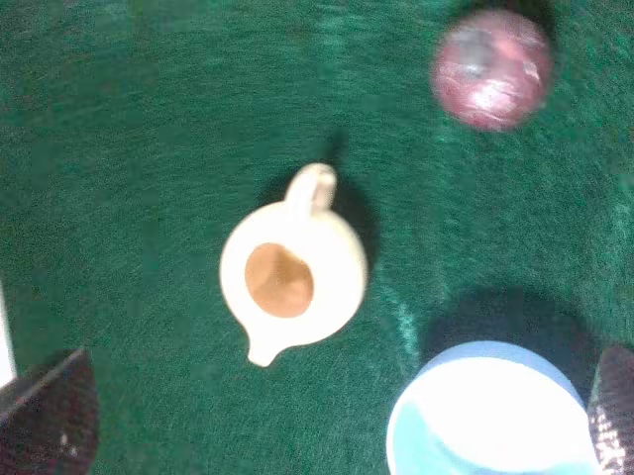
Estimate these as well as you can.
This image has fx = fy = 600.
The estimated width of the teapot @ [292, 278] is 9.1 cm.
The teapot @ [292, 278] has a depth from the camera of 36.2 cm.
